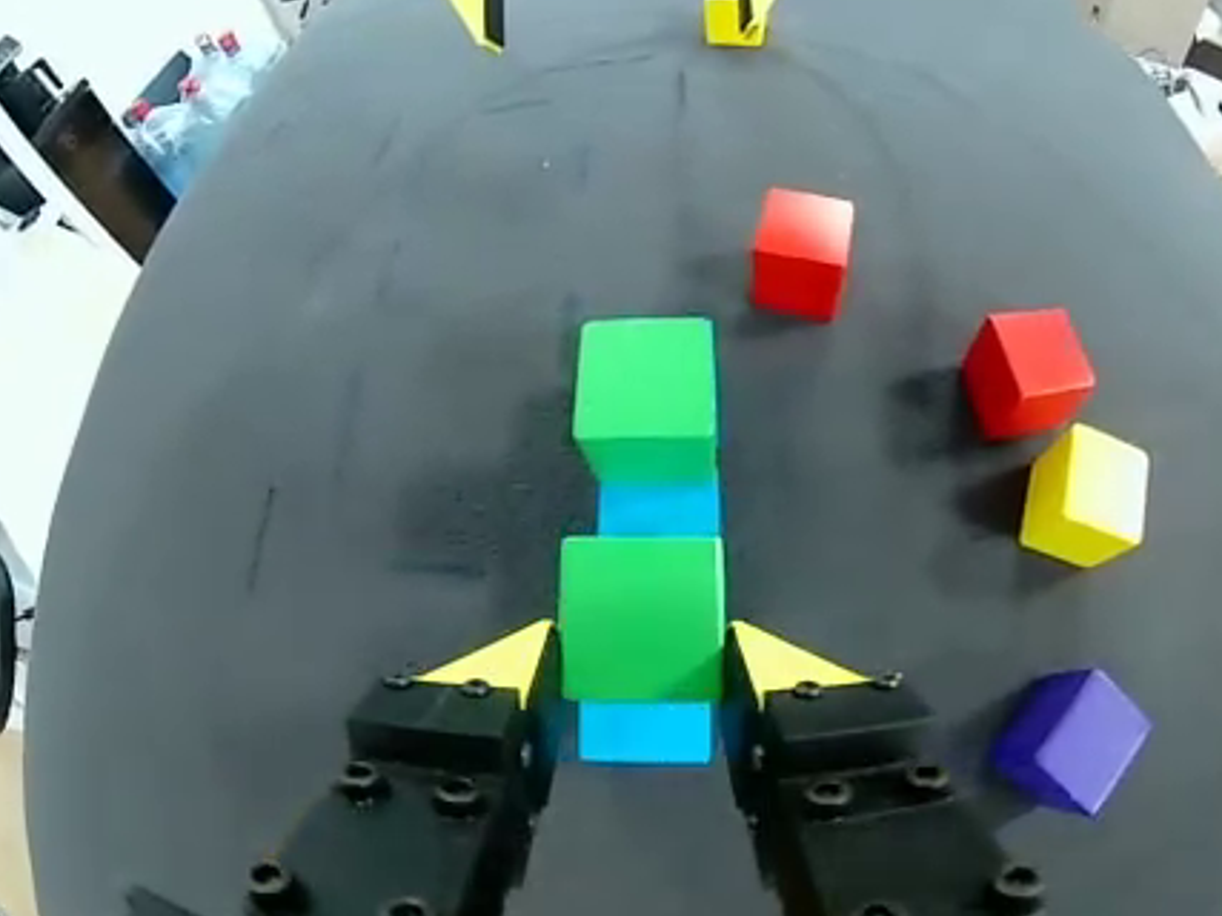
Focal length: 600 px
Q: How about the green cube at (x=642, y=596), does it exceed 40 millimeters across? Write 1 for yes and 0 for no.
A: 0
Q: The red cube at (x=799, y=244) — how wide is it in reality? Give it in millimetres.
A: It measures about 30 millimeters.
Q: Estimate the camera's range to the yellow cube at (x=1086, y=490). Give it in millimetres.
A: 133 millimeters, roughly.
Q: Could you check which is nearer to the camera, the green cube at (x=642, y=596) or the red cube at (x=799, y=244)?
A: The green cube is in front.
